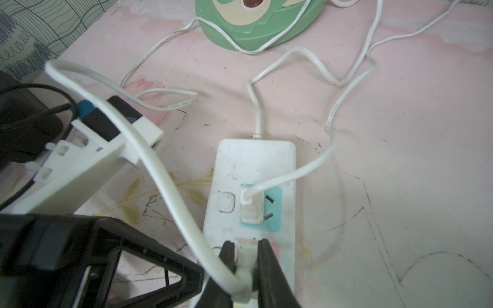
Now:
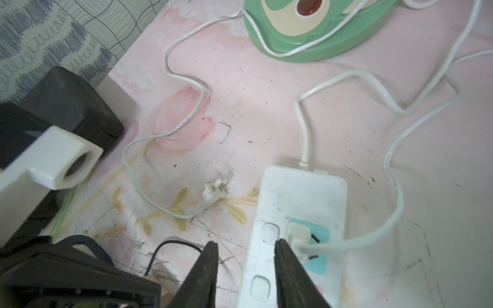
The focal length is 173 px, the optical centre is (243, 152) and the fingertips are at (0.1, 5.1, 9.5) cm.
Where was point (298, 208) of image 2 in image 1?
[252, 173]
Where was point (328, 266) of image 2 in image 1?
[282, 221]
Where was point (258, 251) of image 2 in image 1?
[215, 223]
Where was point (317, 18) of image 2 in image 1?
[261, 9]
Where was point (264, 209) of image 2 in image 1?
[219, 180]
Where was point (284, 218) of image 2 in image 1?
[239, 185]
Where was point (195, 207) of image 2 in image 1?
[148, 197]
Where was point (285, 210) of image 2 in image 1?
[239, 178]
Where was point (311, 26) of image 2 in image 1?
[257, 17]
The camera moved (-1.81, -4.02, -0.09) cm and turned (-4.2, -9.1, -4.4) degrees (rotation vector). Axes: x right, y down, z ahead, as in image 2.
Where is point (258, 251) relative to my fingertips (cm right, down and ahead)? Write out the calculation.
Same point in image 1: (215, 223)
Lens distortion: small
Corrected for the turn = (215, 223) rotated by (4.2, 9.1, 4.4) degrees = (238, 206)
Shift in y = 206 - 251 = -45 px
Pixels from centre = 206 - 152 = 54 px
Depth = (focal length * move down - pixels from centre * move ahead) / shift = (173 * (-4.02) - 54 * (-0.09)) / (-45) = (-695.46 - (-4.86)) / (-45) = -690.6 / (-45) = 15.3 cm
Right of the camera ~ 1.3 cm
Down from the camera ~ 8.3 cm
Offset = (right, down, depth) - fingertips = (1.3, 8.3, 15.3) - (0.1, 5.1, 9.5) = (1.2, 3.2, 5.8) cm
Between the fingers? no
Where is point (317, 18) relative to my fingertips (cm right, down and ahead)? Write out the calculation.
Same point in image 1: (261, 9)
Lens distortion: small, but non-square pixels can throw off triangulation
Estimated depth ~ 22.2 cm
Right of the camera ~ 9.5 cm
Down from the camera ~ -16.1 cm
Offset = (right, down, depth) - fingertips = (9.5, -16.1, 22.2) - (0.1, 5.1, 9.5) = (9.4, -21.2, 12.7) cm
Between the fingers? no
